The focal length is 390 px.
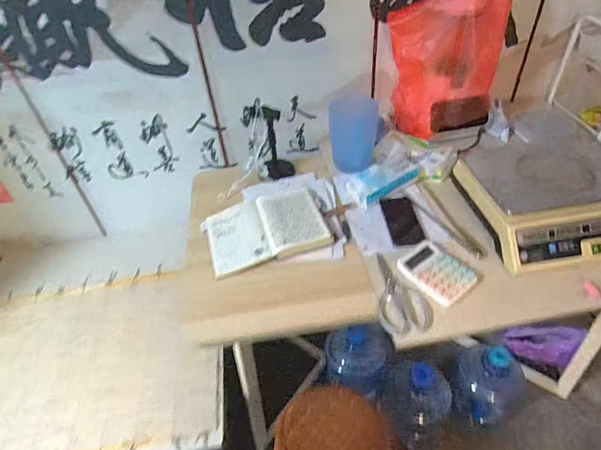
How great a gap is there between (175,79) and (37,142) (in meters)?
0.539

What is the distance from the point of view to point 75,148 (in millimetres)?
1298

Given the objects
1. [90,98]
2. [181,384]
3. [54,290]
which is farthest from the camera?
[54,290]

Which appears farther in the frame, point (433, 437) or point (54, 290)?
point (54, 290)

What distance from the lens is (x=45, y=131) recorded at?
1.250 metres

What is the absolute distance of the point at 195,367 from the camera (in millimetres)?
1061

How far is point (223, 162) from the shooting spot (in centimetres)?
137.1

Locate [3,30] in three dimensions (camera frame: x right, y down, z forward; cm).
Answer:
(-79.3, -51.9, 105.3)

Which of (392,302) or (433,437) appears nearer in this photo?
(392,302)

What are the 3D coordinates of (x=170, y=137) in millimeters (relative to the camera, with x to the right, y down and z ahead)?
(-430, -289, 1307)

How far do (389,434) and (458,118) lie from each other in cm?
86.7

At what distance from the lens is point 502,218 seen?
32.95 inches

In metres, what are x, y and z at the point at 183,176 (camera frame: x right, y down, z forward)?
(-0.411, -0.171, 1.382)

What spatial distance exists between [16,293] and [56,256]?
0.578ft

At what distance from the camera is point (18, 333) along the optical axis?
1255 mm

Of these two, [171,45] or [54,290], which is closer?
[171,45]

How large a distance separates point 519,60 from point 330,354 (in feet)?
3.768

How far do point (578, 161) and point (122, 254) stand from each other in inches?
54.81

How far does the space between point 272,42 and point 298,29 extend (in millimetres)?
85

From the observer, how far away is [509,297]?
0.850 meters

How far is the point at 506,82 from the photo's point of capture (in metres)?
1.312

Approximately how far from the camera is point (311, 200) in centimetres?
103.9

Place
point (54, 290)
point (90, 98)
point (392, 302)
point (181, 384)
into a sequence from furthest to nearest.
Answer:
1. point (54, 290)
2. point (90, 98)
3. point (181, 384)
4. point (392, 302)
